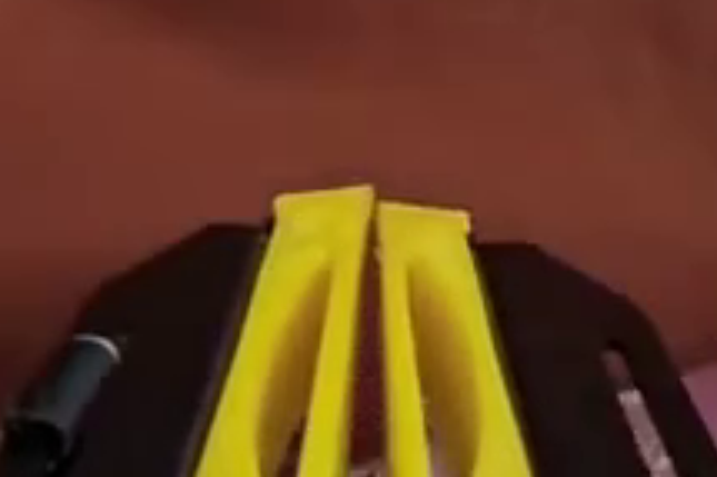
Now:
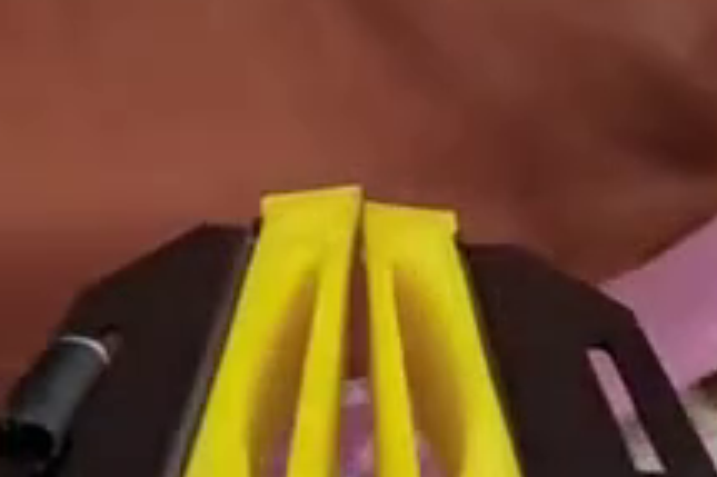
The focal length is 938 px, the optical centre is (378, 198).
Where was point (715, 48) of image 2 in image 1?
out of view
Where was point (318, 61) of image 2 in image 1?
[632, 98]
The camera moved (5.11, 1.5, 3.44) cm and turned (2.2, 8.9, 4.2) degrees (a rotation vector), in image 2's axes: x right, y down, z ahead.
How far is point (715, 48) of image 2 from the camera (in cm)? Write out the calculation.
Same point in image 1: out of view, so can't triangulate
Estimated depth ≈ 31.3 cm
